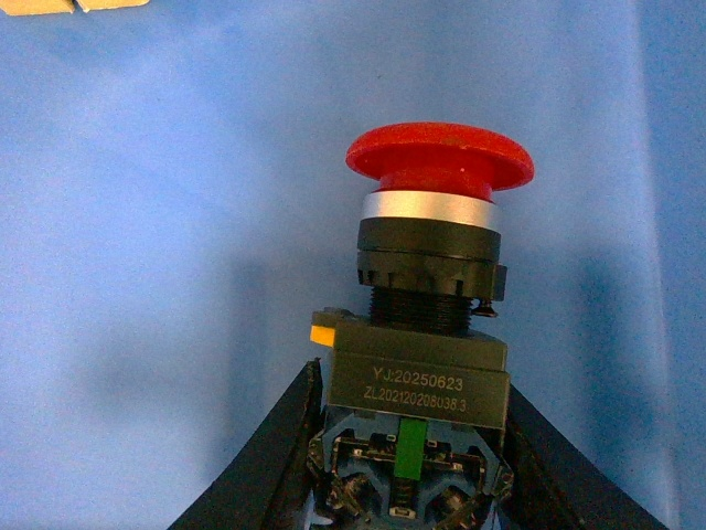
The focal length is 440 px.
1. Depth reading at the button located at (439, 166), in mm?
around 81 mm
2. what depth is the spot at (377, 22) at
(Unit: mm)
around 124 mm
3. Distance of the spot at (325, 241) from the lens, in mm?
around 117 mm
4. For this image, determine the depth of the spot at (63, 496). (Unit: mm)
around 117 mm
